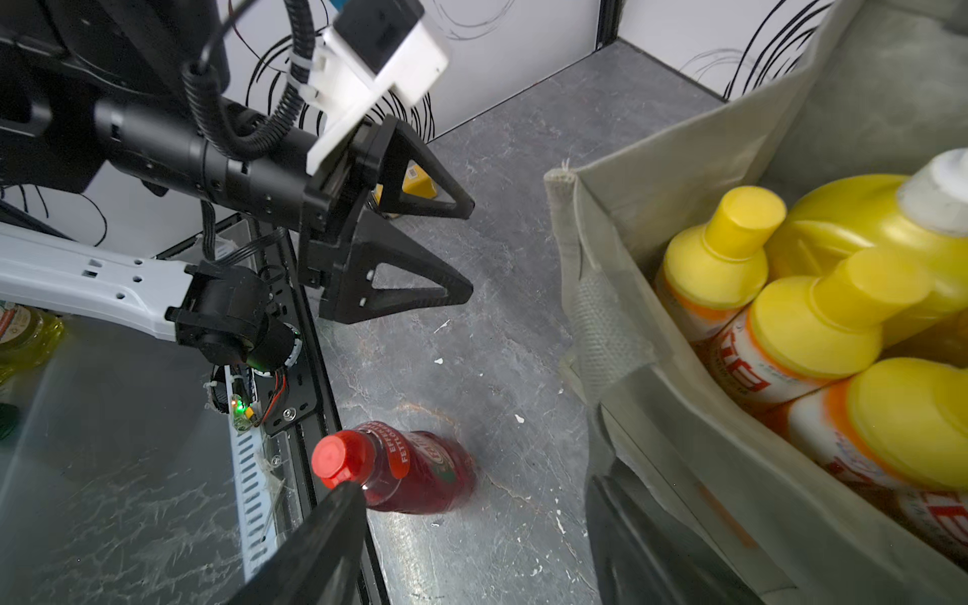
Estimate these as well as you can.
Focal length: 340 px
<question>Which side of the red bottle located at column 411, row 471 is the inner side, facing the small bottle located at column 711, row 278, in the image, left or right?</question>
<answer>right</answer>
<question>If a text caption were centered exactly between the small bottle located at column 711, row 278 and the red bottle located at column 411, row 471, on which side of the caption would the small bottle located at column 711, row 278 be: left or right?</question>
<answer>right</answer>
